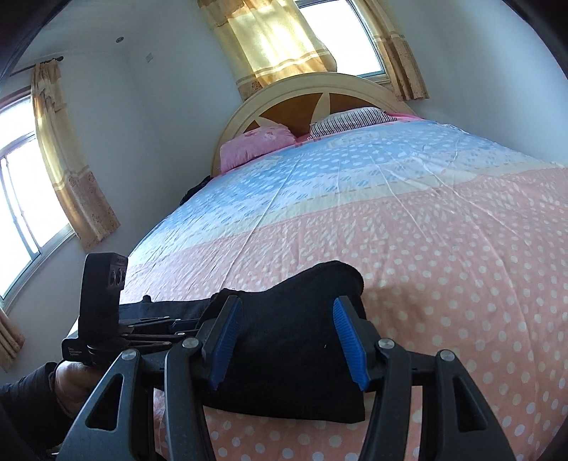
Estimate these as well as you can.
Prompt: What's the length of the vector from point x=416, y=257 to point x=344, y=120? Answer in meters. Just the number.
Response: 1.42

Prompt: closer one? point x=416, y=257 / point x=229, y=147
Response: point x=416, y=257

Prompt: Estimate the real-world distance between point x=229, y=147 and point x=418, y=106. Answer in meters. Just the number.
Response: 1.61

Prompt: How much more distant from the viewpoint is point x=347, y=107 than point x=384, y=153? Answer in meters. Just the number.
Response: 0.87

